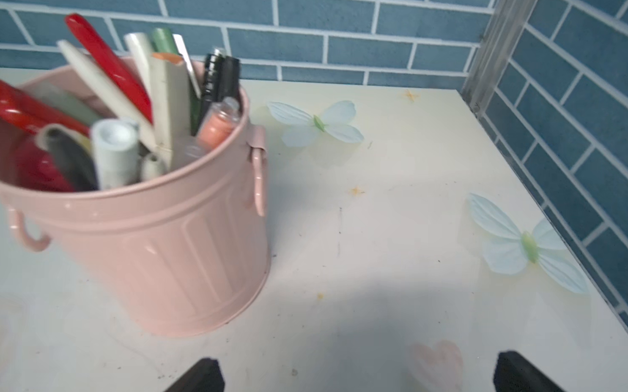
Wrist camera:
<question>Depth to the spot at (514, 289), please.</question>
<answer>8.1 inches.</answer>
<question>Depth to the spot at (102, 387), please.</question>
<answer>6.5 inches.</answer>
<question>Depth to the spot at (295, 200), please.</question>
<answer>9.9 inches.</answer>
